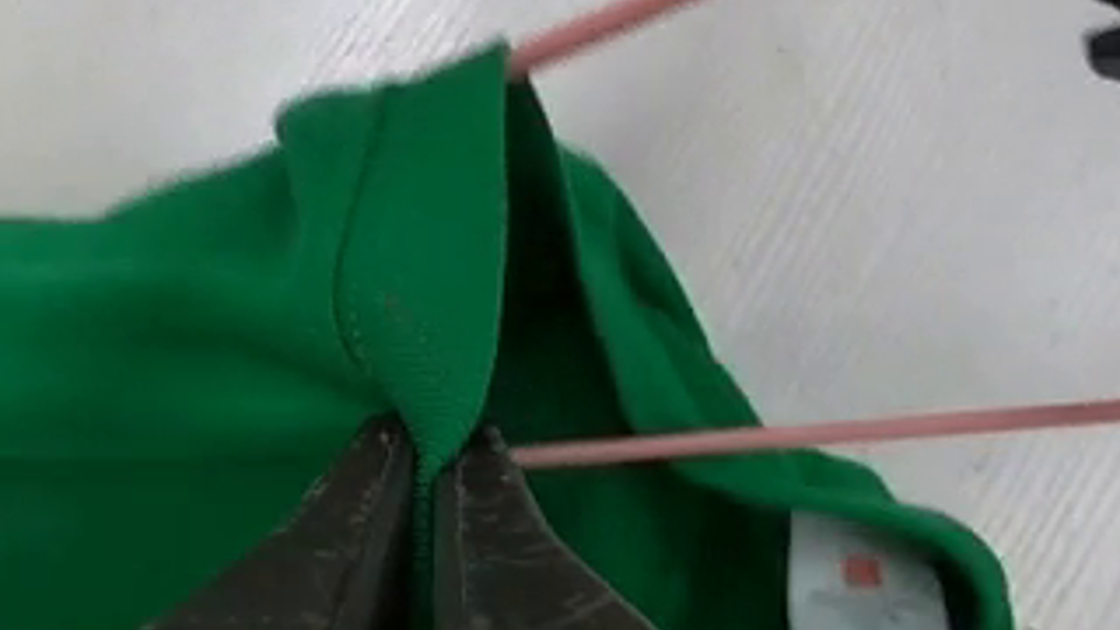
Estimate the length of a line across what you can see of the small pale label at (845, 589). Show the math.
Physical span ≈ 3.0 cm
Opposite edges: (789, 589), (939, 589)
Span in the image = 939 - 789 = 150 px
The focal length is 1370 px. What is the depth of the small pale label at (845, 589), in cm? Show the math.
Distance from the camera = focal length · physical span / span in the image = 1370 · 3.0 / 150 = 27.4 cm
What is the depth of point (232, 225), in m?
0.197
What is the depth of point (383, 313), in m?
0.175
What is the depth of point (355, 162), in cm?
18.5
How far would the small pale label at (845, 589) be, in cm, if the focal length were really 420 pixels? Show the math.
Distance from the camera = focal length · physical span / span in the image = 420 · 3.0 / 150 = 8.4 cm
